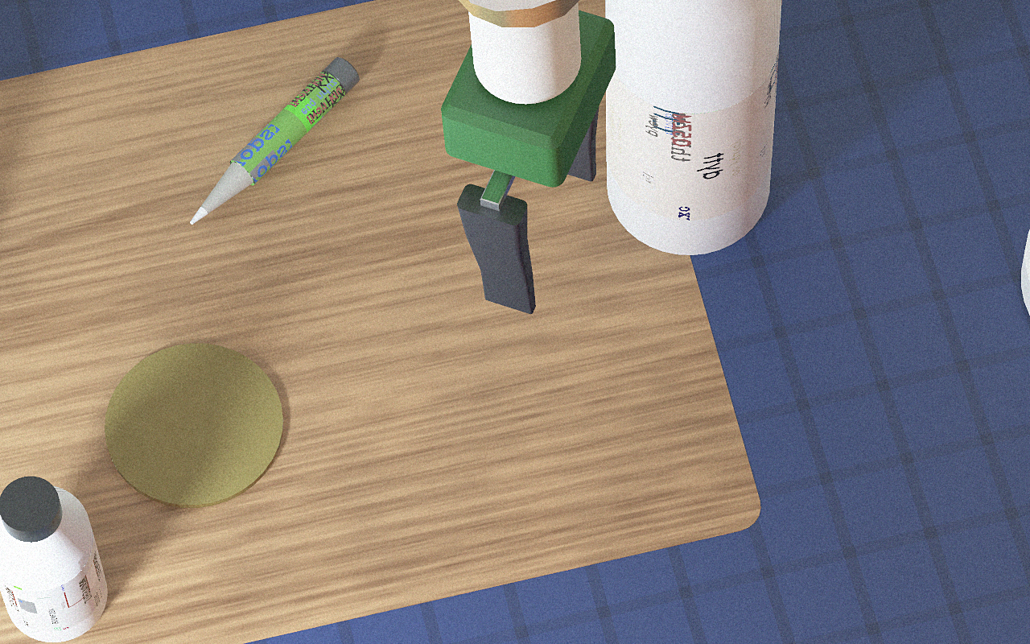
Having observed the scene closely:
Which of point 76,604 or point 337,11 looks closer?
point 76,604

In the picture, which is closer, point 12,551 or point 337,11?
point 12,551

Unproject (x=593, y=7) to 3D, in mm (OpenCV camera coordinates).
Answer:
(43, -173, 2376)

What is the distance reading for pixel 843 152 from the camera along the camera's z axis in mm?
2332

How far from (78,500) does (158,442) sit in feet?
0.348

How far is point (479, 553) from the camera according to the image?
2232mm

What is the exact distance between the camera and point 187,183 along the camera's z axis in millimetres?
2333

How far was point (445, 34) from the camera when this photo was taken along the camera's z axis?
2371 mm

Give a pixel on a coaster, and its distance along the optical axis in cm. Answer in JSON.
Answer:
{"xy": [194, 425], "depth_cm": 226.4}

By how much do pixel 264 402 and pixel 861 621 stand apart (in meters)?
0.334

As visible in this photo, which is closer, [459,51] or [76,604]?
[76,604]

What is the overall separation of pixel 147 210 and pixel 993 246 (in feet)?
1.490

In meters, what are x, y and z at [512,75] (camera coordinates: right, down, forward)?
(-0.001, -0.104, 1.825)

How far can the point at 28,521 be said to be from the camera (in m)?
2.120

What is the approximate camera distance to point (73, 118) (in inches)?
92.60

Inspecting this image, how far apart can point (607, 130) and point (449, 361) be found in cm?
14.8

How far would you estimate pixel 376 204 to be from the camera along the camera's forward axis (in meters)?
2.325

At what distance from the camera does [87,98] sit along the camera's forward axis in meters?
2.358
